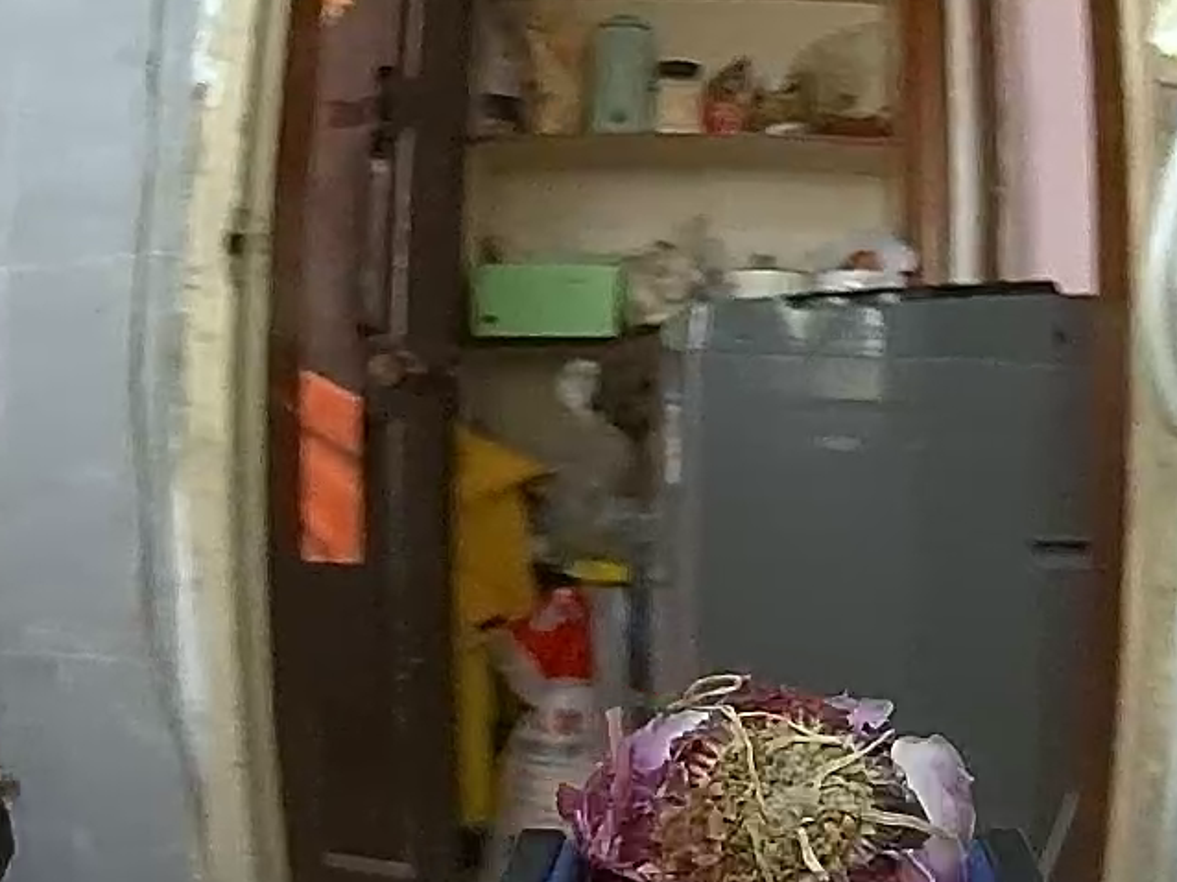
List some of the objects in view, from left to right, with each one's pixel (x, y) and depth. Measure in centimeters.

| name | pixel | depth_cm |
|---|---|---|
| green box | [508, 297] | 181.9 |
| gray refrigerator | [890, 497] | 115.2 |

